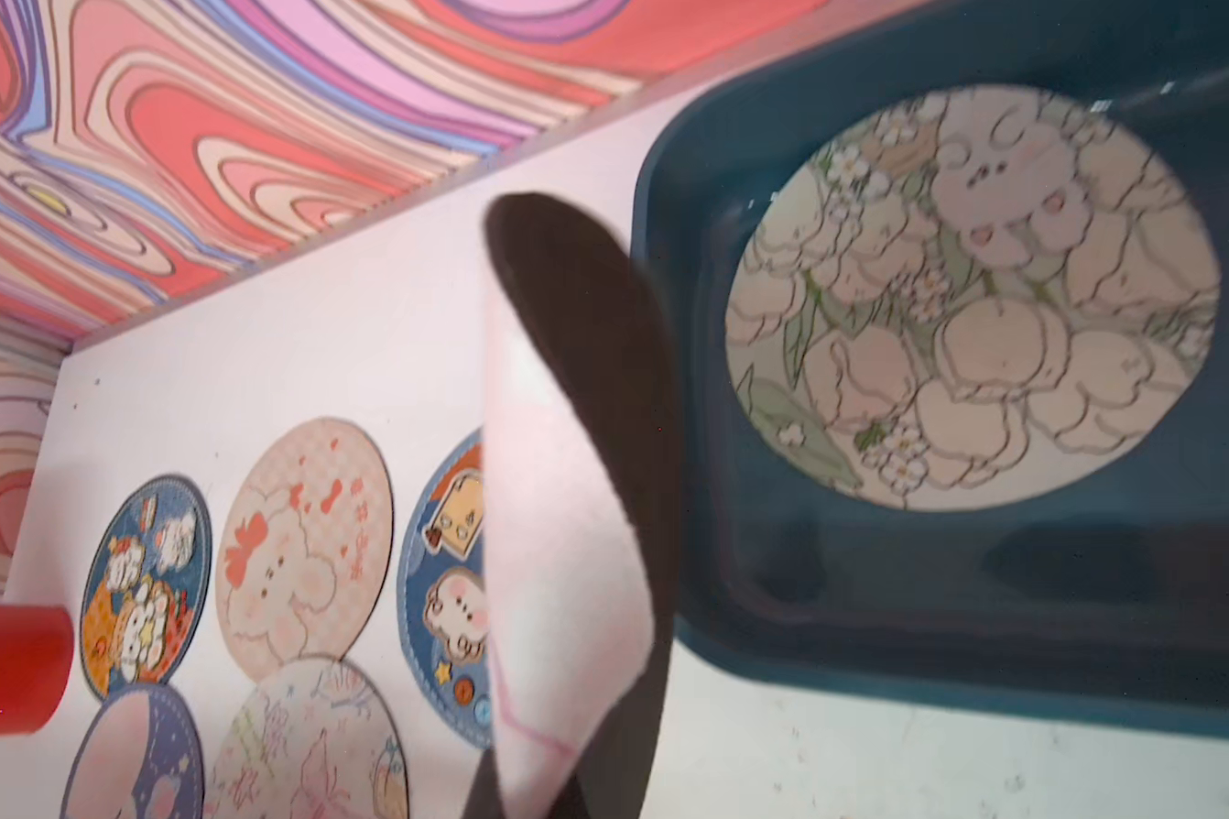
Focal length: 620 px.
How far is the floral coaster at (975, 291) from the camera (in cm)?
26.4
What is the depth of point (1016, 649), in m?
0.233
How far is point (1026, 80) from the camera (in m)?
0.265
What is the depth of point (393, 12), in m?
0.394
